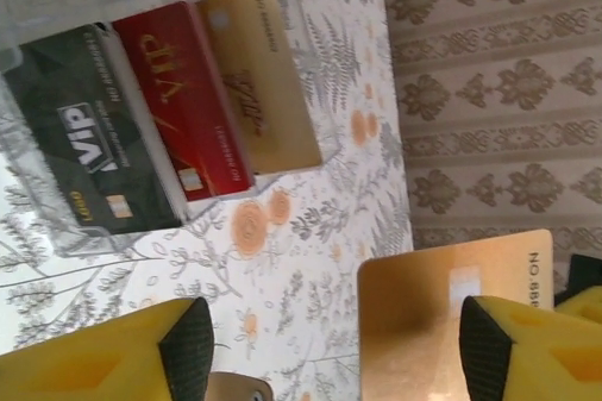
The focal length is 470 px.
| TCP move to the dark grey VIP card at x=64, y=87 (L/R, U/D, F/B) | 11 cm to the left, 1 cm up, 10 cm forward. |
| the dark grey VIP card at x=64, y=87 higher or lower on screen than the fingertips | Higher. |
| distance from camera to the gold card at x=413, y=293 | 10 cm. |
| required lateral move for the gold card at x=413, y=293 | Right. |
